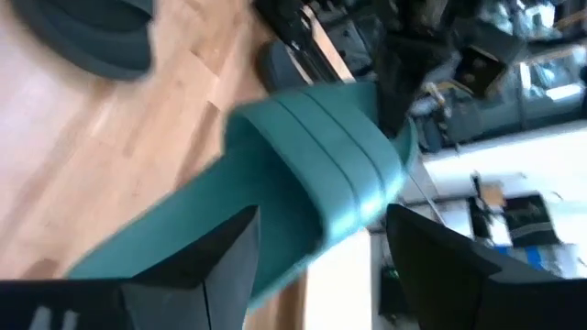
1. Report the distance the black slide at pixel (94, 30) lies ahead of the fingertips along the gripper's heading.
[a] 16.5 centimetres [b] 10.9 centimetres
a
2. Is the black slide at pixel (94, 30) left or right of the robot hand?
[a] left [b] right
a
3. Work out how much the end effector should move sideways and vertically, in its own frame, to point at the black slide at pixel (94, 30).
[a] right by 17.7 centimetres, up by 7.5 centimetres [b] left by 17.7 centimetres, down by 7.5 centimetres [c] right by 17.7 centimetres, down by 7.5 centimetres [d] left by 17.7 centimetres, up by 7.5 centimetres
d
